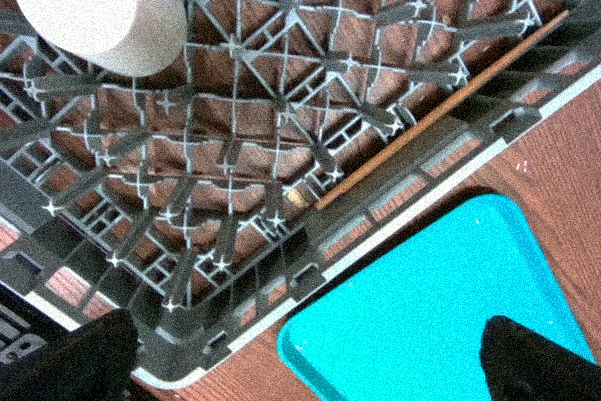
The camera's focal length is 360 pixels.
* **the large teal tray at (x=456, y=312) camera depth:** 42.8 cm
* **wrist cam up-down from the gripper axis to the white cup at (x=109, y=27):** 7.2 cm up
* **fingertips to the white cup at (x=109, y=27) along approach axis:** 12.9 cm
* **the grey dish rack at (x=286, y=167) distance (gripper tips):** 24.6 cm
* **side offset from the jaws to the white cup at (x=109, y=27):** 10.0 cm to the left
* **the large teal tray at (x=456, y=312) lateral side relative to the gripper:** right
